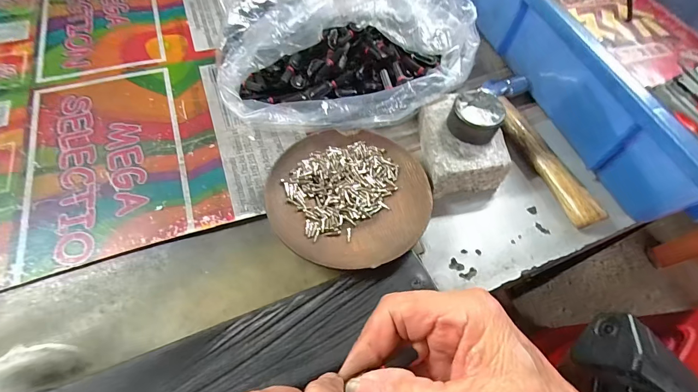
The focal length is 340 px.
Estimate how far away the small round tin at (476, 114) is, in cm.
26.0
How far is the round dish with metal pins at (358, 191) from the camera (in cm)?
25.1
